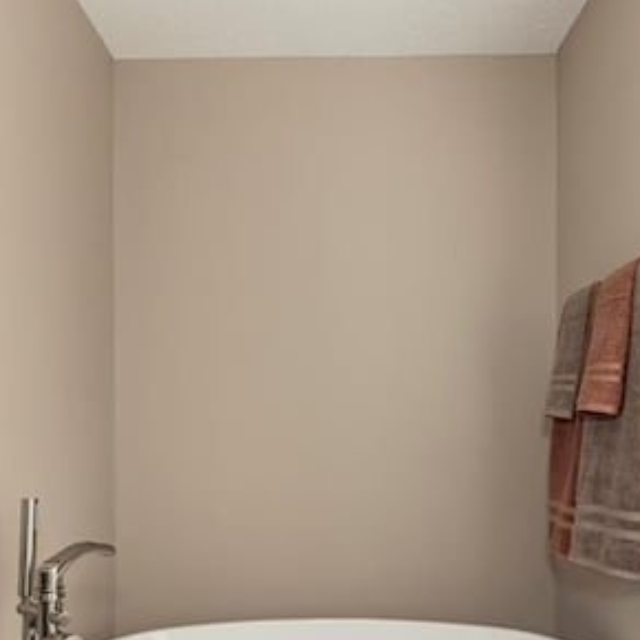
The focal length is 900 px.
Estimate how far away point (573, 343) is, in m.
2.379
